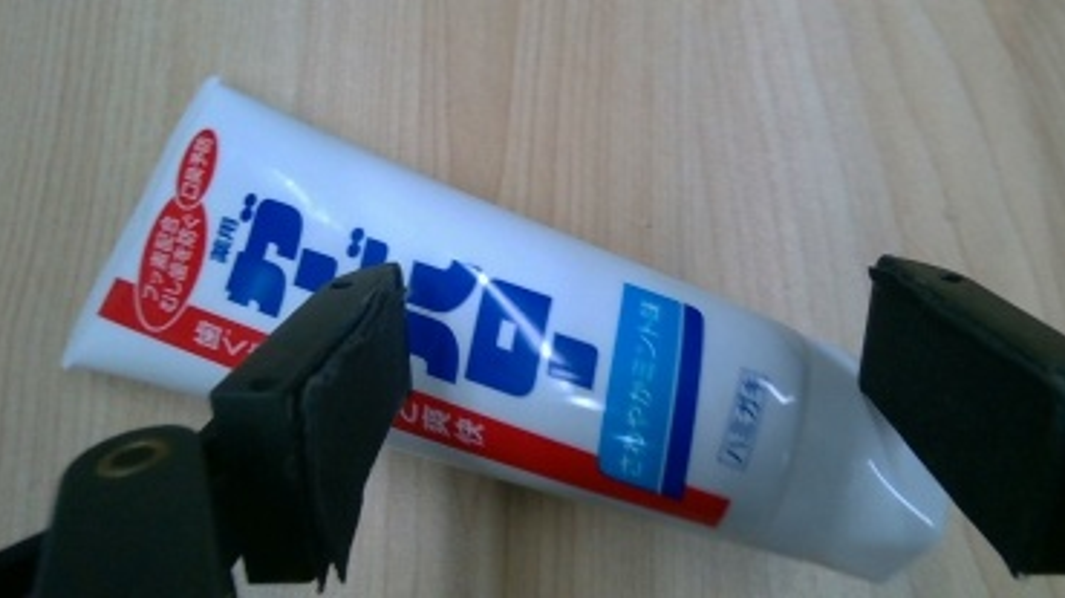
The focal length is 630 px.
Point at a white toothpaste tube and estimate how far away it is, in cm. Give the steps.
Pixel: (610, 388)
Endpoints: (494, 475), (559, 232)
Apparent size = sqrt((559 - 494)**2 + (475 - 232)**2) = 252 px
True size ~ 4.6 cm
Depth = focal length * true size / apparent size = 630 * 4.6 / 252 = 11.5 cm
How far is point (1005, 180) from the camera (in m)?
0.153
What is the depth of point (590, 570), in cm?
12.8
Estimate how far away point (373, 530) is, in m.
0.124
